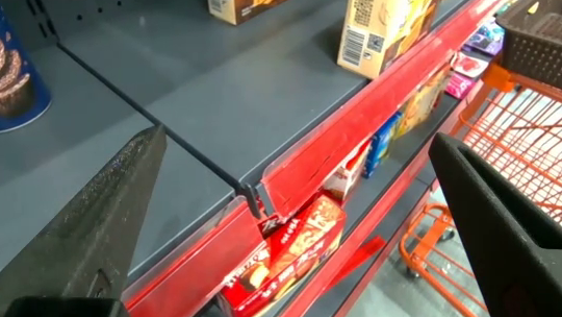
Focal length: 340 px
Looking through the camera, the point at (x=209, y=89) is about 30 cm away.
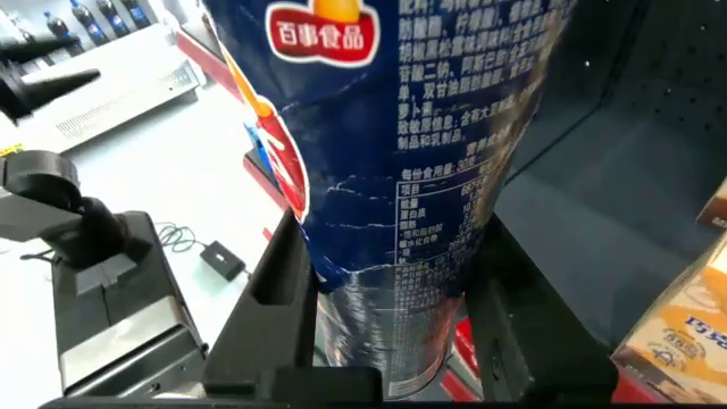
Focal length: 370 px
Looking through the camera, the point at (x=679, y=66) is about 35 cm away.
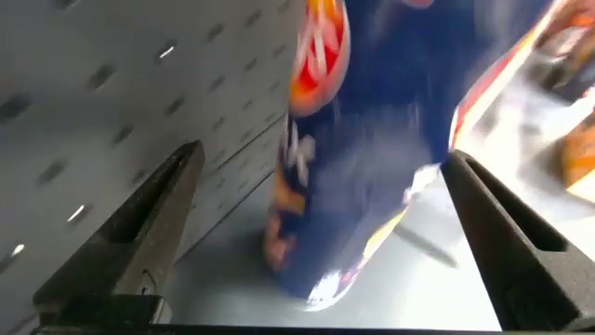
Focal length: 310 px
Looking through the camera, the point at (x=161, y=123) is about 13 cm away.
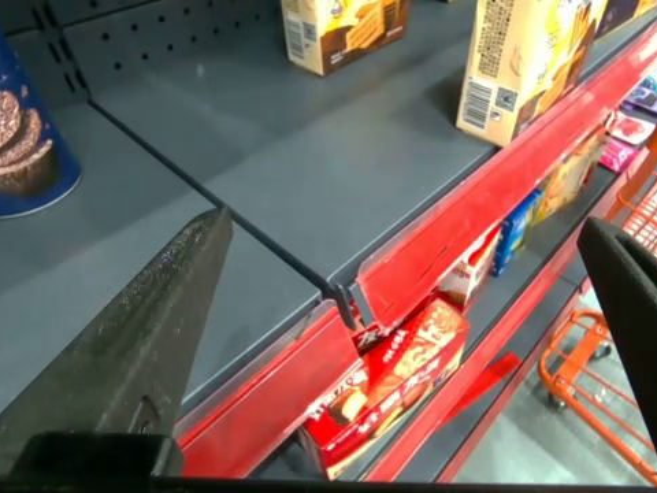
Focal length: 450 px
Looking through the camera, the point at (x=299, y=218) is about 27 cm away.
